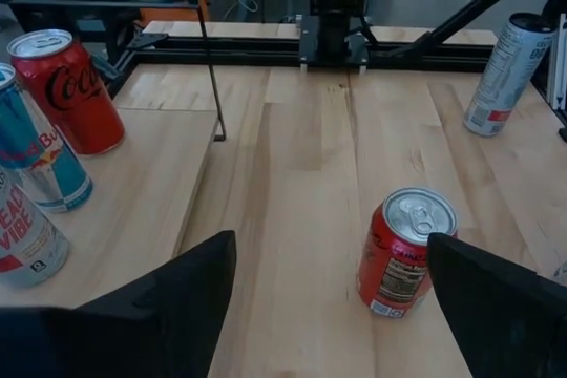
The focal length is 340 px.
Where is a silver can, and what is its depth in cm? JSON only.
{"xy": [528, 33], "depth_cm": 39.2}
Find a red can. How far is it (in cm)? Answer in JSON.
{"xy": [57, 72], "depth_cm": 31.9}
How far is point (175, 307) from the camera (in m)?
0.062
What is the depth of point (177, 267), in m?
0.074
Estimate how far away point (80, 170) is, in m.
0.341
